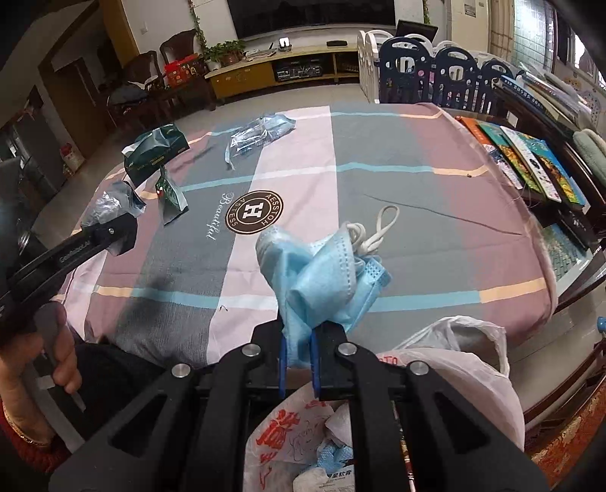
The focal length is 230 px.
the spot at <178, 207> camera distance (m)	0.335
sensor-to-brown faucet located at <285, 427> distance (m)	not found
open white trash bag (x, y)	<455, 363>
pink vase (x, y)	not in the image
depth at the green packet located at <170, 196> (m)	0.343
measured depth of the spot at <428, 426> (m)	0.040
